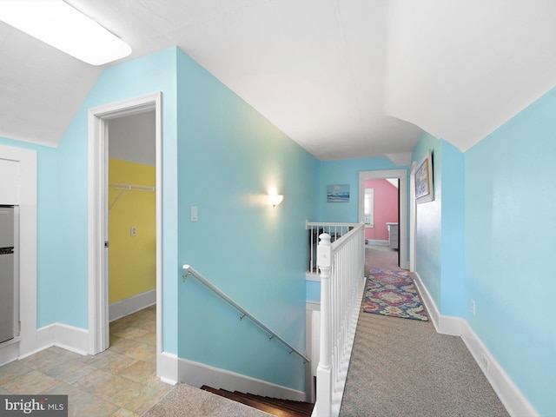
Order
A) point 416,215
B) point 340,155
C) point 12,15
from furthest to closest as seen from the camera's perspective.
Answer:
1. point 340,155
2. point 416,215
3. point 12,15

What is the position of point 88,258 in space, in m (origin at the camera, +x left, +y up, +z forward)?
(1.55, -0.41, 2.04)

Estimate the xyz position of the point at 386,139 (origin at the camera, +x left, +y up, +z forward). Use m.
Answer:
(-1.75, 1.12, 4.04)

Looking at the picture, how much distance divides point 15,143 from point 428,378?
12.0 ft

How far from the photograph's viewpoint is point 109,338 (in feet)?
7.68

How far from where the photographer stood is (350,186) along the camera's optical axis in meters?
5.57

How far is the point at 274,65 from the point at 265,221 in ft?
5.68

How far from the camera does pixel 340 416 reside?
1.49 metres

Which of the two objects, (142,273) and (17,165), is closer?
(17,165)

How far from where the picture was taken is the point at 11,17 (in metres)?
1.33

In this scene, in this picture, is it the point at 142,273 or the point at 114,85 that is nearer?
the point at 114,85

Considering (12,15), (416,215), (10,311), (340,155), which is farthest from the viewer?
(340,155)

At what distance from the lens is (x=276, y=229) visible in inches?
136

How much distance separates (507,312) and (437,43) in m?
1.70

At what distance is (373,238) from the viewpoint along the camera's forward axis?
9.20 m

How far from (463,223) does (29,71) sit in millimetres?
3742

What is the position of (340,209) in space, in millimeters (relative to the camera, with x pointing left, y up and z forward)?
(-1417, -29, 5617)

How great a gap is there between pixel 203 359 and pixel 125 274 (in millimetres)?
1679

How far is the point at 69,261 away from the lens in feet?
7.07

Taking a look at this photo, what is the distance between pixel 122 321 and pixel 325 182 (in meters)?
4.54

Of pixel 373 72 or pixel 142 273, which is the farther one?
pixel 142 273

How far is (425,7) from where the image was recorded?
125cm

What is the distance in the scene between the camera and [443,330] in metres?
2.49
